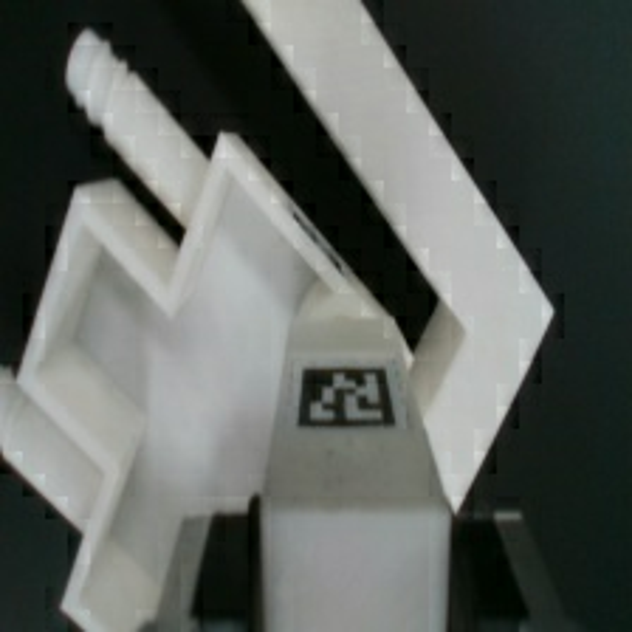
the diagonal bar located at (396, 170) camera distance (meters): 0.131
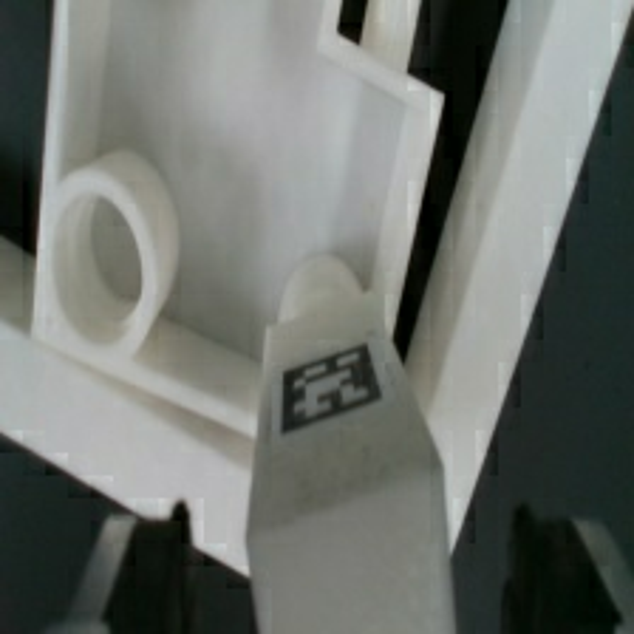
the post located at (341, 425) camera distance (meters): 0.082
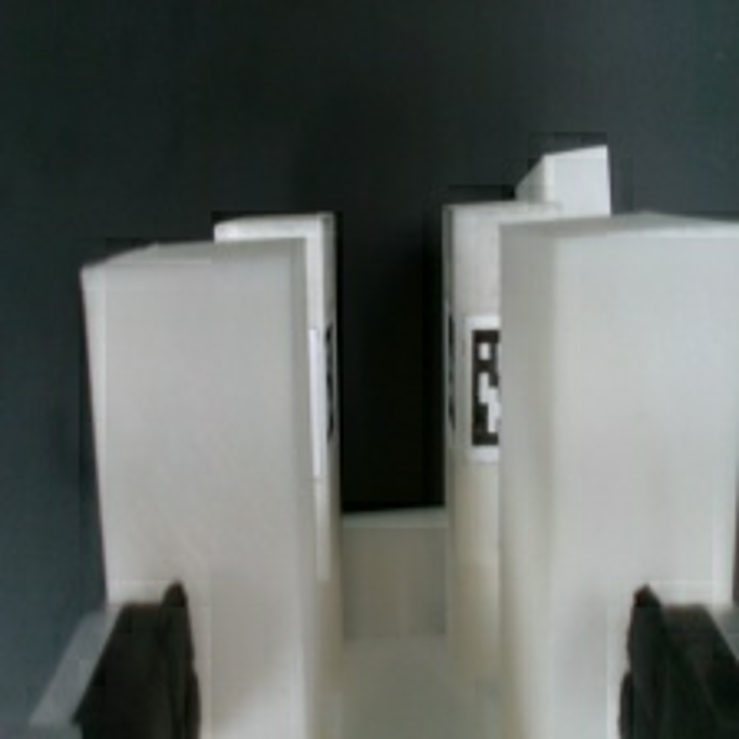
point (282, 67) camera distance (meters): 0.193
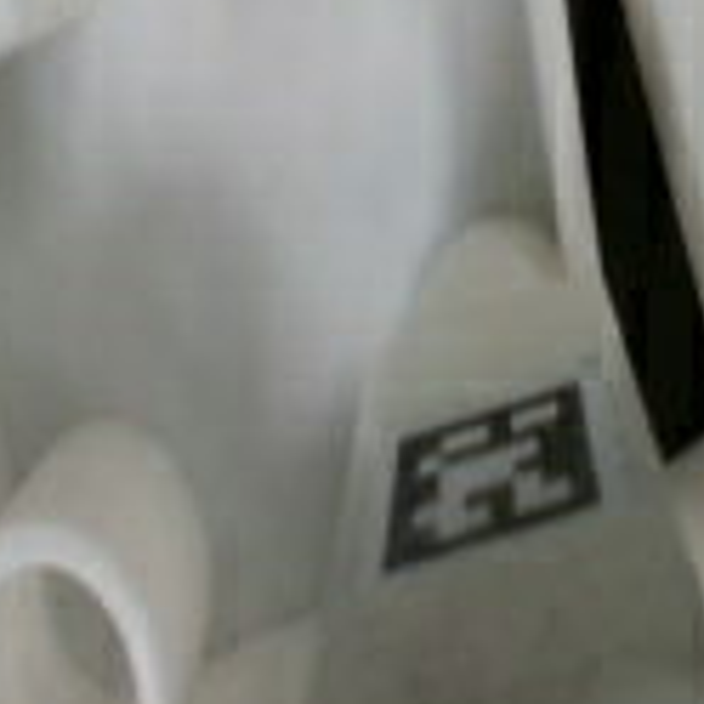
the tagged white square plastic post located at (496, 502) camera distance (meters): 0.081
